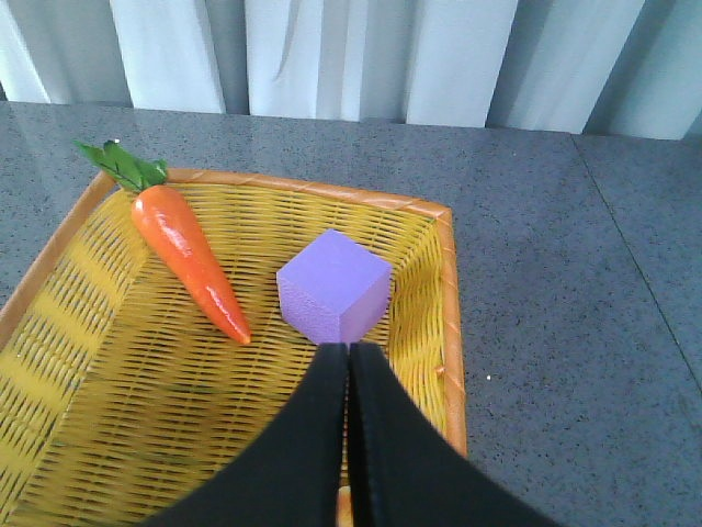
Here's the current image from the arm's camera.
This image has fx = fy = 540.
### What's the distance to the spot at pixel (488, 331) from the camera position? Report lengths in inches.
17.7 in from the camera.

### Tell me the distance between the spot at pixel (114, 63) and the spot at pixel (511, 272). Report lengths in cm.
About 47.4 cm apart.

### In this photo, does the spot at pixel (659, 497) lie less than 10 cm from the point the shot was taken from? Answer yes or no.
no

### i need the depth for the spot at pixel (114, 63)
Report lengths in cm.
59.5 cm, roughly.

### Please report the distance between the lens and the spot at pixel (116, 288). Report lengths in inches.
16.5 in or so.

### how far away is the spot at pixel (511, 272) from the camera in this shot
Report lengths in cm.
Its depth is about 49.6 cm.

